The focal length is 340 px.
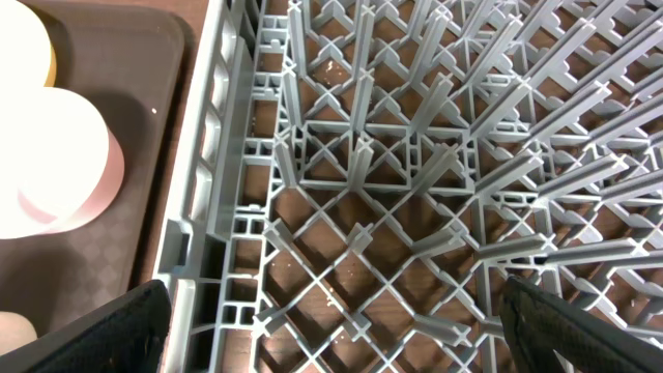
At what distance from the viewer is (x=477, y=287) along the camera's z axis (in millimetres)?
267

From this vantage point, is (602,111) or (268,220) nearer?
(268,220)

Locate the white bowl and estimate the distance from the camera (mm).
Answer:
(57, 160), 294 mm

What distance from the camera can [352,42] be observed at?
13.11 inches

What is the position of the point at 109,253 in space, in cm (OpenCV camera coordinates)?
(-18.2, 5.7, 27.7)

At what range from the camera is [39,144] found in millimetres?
287

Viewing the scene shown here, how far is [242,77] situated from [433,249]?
20.6cm

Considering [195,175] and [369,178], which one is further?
[369,178]

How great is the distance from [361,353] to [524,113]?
0.254 meters

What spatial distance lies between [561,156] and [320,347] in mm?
255

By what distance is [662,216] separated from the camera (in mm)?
271

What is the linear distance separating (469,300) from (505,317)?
0.184m

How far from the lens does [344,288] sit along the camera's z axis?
10.76 inches

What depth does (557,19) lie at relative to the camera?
1.081 feet

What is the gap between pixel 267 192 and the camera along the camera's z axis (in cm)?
29.4

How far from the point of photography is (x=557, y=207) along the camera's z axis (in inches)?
10.96

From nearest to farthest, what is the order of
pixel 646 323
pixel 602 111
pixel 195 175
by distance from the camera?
1. pixel 195 175
2. pixel 646 323
3. pixel 602 111

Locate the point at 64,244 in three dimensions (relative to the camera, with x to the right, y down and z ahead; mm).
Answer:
(-220, 49, 278)

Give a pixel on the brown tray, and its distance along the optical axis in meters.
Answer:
(125,83), 0.325 meters
